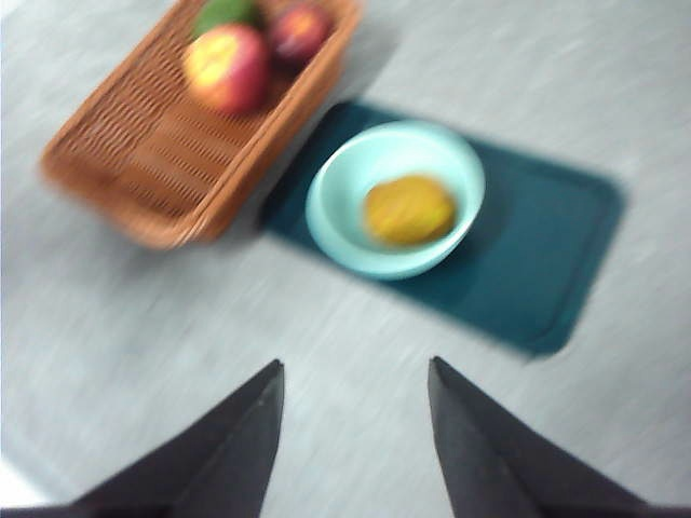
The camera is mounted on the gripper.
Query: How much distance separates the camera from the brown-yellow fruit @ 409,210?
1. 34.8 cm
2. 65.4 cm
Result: 1. 34.8 cm
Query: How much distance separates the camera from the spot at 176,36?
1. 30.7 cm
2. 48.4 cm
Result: 2. 48.4 cm
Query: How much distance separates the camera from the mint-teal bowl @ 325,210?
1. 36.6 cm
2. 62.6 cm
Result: 1. 36.6 cm
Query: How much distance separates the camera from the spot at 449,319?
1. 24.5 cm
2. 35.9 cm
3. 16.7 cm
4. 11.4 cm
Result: 2. 35.9 cm
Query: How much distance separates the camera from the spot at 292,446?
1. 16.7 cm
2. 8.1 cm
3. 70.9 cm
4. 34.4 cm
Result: 4. 34.4 cm
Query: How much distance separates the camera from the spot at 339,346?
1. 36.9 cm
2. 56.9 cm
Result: 1. 36.9 cm
